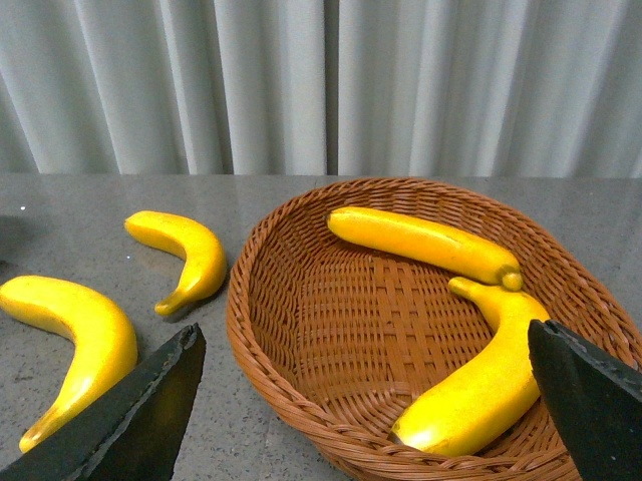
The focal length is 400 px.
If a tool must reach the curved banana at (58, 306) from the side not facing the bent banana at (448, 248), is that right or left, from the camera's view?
left
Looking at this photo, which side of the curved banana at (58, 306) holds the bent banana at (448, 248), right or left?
right
